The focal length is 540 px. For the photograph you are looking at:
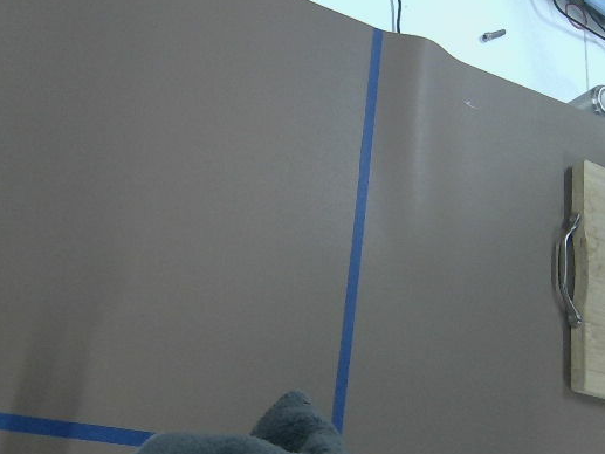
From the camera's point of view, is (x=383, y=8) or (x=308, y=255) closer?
(x=308, y=255)

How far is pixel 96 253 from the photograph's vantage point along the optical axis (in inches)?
14.60

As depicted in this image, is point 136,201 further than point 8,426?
Yes

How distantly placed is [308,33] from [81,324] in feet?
1.038

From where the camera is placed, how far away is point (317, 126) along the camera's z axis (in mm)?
472

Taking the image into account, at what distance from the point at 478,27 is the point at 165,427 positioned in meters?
0.648

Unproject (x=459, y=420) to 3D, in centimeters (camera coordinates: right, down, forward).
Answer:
(12.9, 15.9, 45.0)

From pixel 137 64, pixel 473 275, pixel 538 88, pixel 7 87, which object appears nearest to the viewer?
pixel 7 87

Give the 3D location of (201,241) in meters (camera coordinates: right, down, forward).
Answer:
(-0.075, 0.011, 0.404)

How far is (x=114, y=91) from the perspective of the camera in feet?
1.336

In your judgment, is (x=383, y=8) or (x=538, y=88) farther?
(x=538, y=88)

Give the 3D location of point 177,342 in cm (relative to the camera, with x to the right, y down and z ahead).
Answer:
(-8.8, 8.1, 37.6)

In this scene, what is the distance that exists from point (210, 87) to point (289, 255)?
0.151 metres

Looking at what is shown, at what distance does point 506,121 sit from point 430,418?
0.307 meters

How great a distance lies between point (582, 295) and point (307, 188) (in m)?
0.287

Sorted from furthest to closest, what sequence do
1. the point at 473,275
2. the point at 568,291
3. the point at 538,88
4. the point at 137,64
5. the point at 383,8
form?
1. the point at 538,88
2. the point at 383,8
3. the point at 568,291
4. the point at 473,275
5. the point at 137,64

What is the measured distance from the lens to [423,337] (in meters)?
0.458

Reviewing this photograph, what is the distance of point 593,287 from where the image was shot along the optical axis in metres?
0.531

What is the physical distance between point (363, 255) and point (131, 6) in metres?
0.275

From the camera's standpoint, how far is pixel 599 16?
2.807 feet

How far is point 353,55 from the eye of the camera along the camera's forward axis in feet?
1.671

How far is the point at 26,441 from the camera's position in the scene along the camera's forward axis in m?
0.324

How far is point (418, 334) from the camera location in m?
0.457
